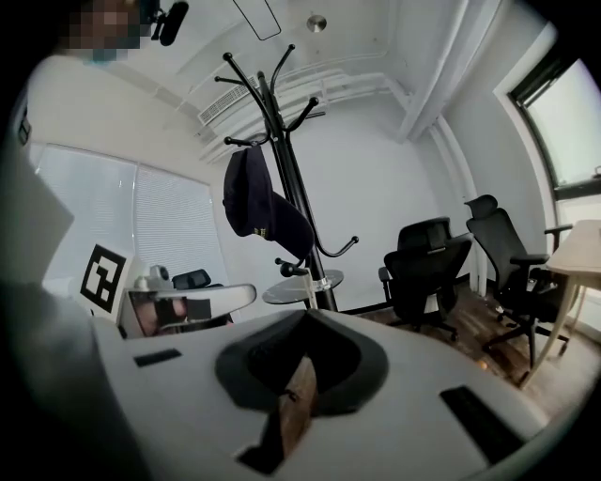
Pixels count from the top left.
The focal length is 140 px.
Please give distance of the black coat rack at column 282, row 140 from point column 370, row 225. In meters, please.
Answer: Point column 370, row 225 lies at a distance from the black coat rack at column 282, row 140 of about 1.50 metres.
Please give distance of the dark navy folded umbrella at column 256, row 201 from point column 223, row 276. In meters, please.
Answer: Point column 223, row 276 lies at a distance from the dark navy folded umbrella at column 256, row 201 of about 1.99 metres.
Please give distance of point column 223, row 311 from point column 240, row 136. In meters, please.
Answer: Point column 240, row 136 lies at a distance from point column 223, row 311 of about 2.31 metres.
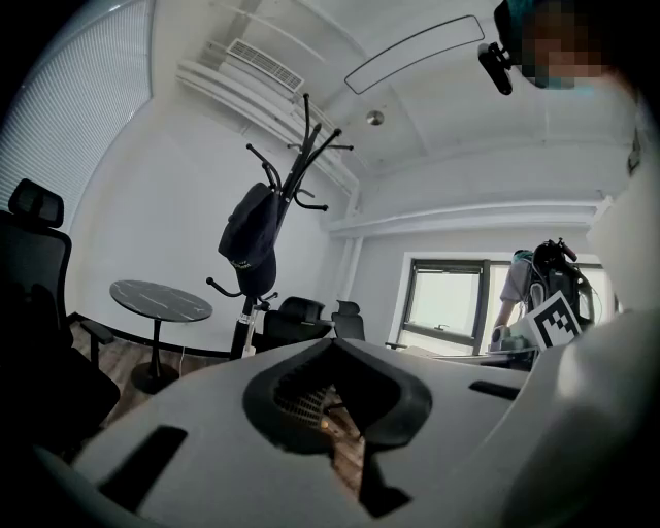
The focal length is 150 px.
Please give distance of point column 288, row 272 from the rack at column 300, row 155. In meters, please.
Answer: The rack at column 300, row 155 lies at a distance from point column 288, row 272 of about 1.68 metres.
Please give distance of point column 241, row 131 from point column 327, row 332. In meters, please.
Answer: Point column 327, row 332 lies at a distance from point column 241, row 131 of about 2.55 metres.
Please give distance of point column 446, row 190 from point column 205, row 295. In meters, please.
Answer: Point column 205, row 295 lies at a distance from point column 446, row 190 of about 3.01 metres.
